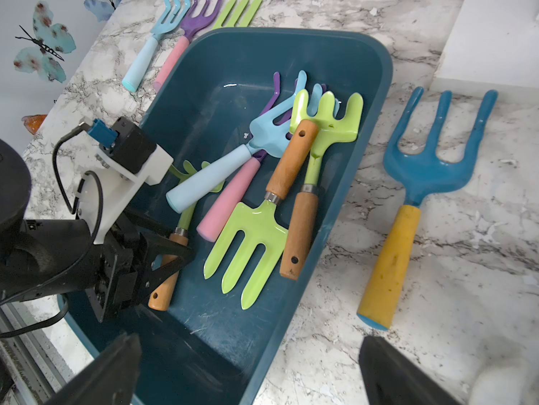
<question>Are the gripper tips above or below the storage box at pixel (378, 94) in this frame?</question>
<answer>Below</answer>
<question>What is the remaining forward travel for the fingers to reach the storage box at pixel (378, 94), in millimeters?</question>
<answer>155 millimeters</answer>
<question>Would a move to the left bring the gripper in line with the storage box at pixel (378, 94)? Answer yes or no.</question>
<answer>No</answer>
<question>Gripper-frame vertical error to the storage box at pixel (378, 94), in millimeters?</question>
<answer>81 millimeters up</answer>
